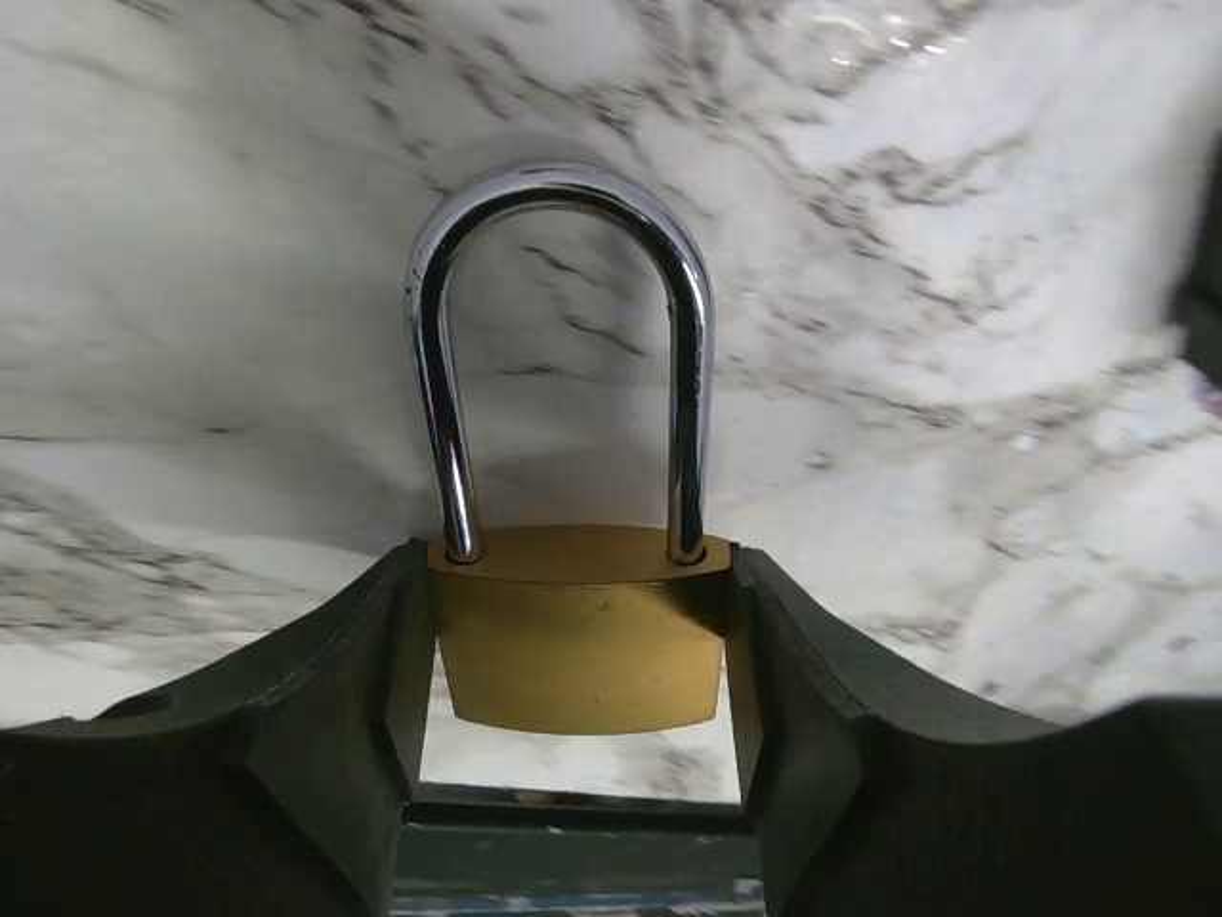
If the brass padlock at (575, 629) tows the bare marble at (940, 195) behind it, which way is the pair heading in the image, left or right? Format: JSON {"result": "left"}
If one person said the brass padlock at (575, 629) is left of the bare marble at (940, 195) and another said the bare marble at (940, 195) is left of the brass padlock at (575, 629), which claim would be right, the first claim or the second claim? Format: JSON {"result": "the first claim"}
